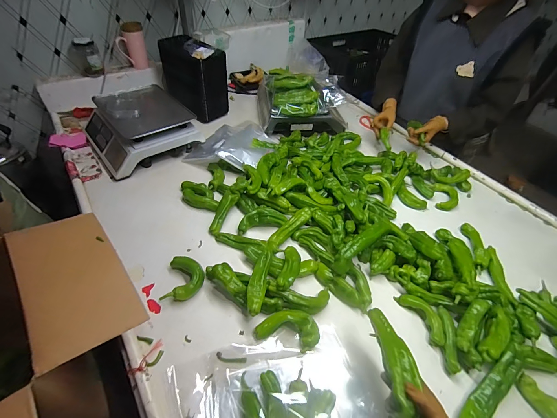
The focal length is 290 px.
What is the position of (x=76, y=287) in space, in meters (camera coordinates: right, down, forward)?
(-0.356, 0.138, 0.502)

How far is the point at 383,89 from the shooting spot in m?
1.12

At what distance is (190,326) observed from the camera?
60.0 cm

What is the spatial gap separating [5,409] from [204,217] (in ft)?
1.69

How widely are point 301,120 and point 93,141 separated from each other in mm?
717

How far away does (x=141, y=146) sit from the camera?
34.18 inches

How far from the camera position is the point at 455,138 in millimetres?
995

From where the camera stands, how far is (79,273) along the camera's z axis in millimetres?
508

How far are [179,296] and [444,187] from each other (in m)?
0.86

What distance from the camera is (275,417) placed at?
1.593 ft

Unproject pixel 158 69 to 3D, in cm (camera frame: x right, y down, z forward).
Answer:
(-50.2, -58.2, 119.0)

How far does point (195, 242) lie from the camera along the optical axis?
0.75 m

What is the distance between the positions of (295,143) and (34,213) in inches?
33.22

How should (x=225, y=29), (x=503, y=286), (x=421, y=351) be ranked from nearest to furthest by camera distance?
(x=421, y=351) → (x=503, y=286) → (x=225, y=29)

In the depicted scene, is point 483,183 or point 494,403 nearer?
point 494,403

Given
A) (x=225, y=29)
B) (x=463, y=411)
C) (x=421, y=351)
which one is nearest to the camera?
(x=463, y=411)

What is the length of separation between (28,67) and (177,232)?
0.87 metres

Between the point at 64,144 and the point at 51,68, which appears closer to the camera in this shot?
the point at 64,144

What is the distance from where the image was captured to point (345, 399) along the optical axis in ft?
1.76

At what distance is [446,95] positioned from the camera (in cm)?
100.5

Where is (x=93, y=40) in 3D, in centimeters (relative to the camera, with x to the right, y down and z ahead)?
(-66.7, -60.8, 103.0)

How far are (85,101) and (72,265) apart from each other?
869 millimetres

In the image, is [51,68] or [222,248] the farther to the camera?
[51,68]
